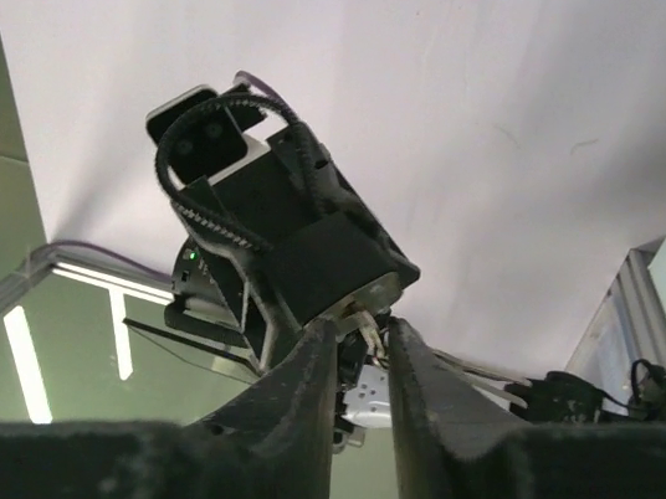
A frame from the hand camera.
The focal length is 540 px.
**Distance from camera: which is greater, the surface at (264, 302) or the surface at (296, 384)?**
surface at (264, 302)

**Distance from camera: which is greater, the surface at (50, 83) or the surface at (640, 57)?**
surface at (50, 83)

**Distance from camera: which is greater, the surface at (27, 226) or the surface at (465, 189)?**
surface at (27, 226)

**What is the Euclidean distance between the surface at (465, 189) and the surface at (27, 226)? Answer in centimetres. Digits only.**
108.1

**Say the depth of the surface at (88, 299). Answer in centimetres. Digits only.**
120.8

